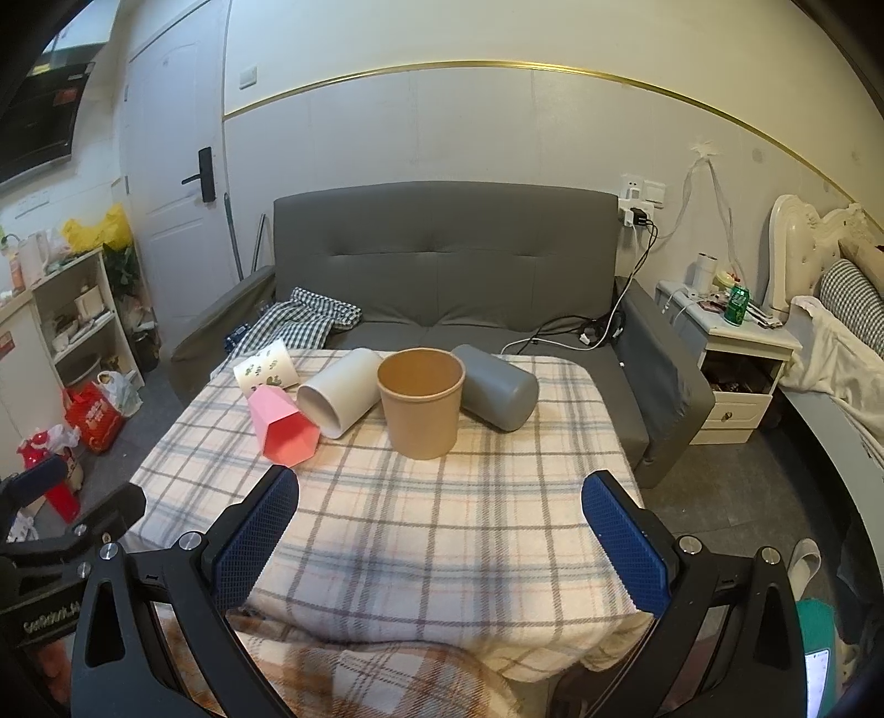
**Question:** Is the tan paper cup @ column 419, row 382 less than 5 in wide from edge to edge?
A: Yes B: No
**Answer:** A

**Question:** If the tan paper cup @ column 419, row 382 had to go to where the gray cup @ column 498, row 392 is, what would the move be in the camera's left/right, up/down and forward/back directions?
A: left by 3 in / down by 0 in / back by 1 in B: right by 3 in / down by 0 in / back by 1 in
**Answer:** B

